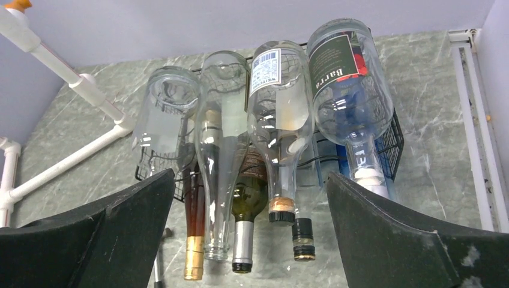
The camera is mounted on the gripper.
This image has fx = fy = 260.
If the picture were mirrored horizontally, on which side of the dark wine bottle @ x=193, y=228 would the small black cap @ x=303, y=234 show up, left or right?
=> left
To drag a cursor across this photo from the small black cap @ x=303, y=234 to the dark wine bottle @ x=193, y=228, which way would you move the mouse, right or left?
=> left
